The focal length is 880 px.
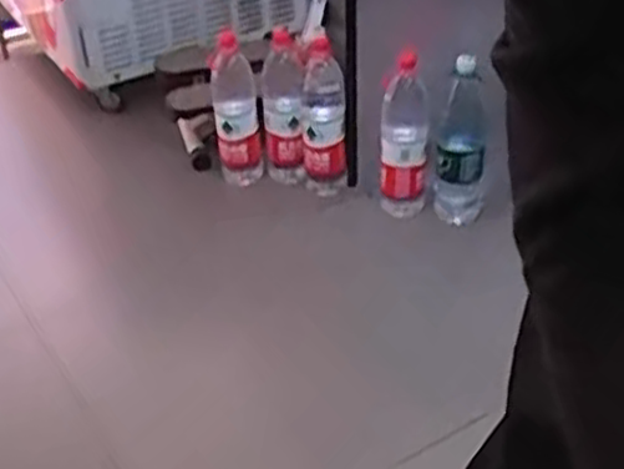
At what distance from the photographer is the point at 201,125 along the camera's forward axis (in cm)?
197.8

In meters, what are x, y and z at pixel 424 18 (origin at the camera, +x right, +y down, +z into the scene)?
(0.222, -0.428, 1.756)

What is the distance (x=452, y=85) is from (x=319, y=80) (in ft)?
0.86

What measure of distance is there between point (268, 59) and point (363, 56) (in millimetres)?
206

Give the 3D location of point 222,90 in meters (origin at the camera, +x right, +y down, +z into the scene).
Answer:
(-0.179, -0.288, 1.762)

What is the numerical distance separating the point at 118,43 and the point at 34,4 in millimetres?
492

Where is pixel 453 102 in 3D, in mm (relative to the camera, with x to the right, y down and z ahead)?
(256, -238, 1604)

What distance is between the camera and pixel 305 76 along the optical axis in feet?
5.60

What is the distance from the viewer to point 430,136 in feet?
5.38

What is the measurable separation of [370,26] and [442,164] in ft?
0.95

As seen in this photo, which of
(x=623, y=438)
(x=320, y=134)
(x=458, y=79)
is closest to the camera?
(x=623, y=438)

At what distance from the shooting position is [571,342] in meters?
0.25

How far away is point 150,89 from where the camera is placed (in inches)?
88.13

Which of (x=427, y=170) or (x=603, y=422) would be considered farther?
(x=427, y=170)

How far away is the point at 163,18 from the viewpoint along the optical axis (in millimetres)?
2077

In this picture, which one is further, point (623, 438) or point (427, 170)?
point (427, 170)

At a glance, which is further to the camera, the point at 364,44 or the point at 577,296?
the point at 364,44

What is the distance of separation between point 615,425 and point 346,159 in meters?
1.51

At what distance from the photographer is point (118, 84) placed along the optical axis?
2.10 meters

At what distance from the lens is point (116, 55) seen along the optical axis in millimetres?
2045

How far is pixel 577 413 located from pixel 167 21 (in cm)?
195.8

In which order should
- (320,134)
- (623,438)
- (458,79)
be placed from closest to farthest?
(623,438), (458,79), (320,134)

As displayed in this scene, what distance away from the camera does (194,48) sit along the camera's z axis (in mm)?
2147
